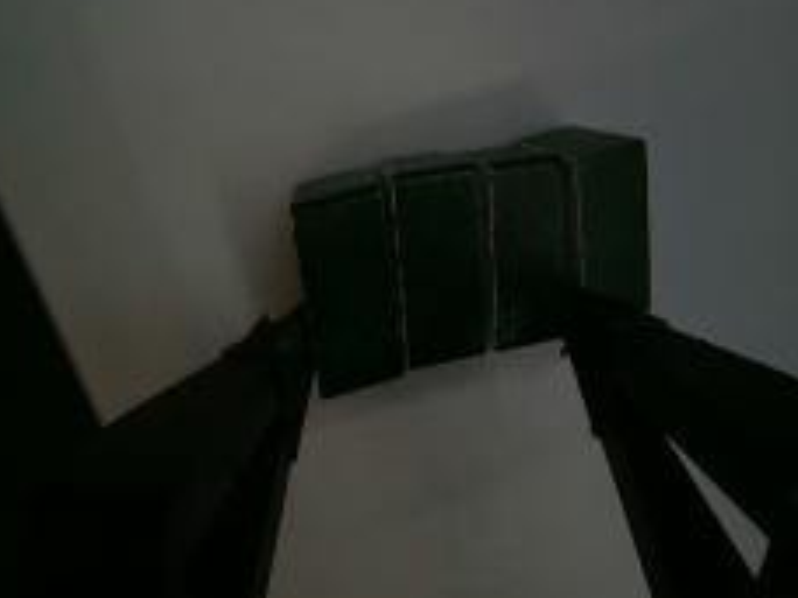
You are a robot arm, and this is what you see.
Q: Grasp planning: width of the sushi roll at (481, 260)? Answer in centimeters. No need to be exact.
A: 2 cm
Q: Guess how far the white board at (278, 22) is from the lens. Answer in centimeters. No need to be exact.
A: 17 cm
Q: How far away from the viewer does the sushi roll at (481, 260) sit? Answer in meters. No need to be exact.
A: 0.14 m
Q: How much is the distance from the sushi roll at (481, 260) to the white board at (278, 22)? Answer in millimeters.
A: 83 mm
